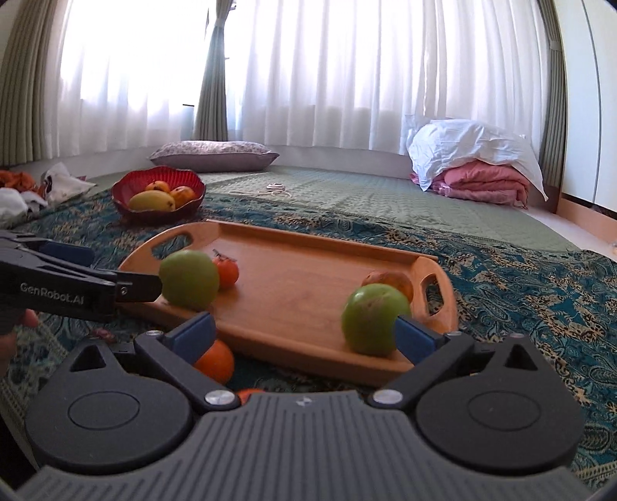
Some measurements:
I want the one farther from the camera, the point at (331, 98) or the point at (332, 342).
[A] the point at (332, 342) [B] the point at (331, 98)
[B] the point at (331, 98)
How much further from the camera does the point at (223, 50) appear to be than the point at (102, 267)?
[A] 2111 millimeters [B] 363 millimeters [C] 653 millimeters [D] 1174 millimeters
[D] 1174 millimeters
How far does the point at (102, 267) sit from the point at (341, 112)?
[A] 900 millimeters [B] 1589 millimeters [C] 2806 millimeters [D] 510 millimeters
[B] 1589 millimeters
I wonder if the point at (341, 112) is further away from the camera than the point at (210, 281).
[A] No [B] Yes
[B] Yes
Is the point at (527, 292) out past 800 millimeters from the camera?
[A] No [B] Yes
[A] No
